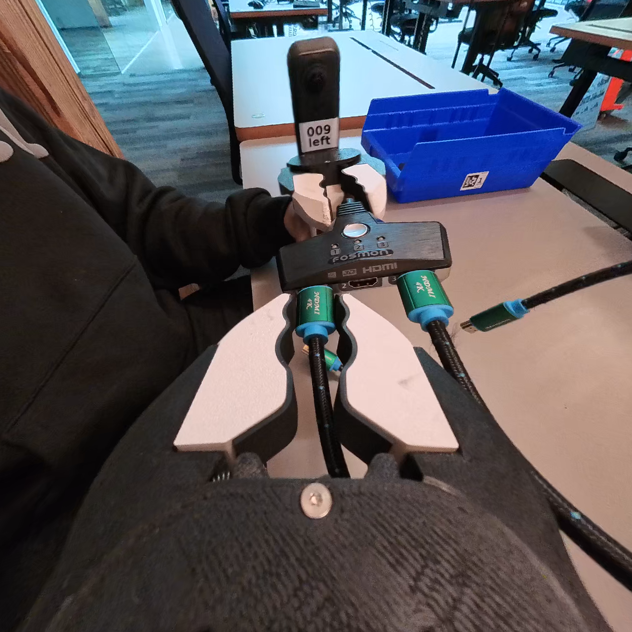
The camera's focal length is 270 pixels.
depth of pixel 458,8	92.7 inches
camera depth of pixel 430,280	5.1 inches
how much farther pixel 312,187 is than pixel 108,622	6.9 inches
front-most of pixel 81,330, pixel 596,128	Pixel 81,330
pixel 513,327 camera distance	12.6 inches
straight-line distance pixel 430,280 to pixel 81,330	10.8 inches
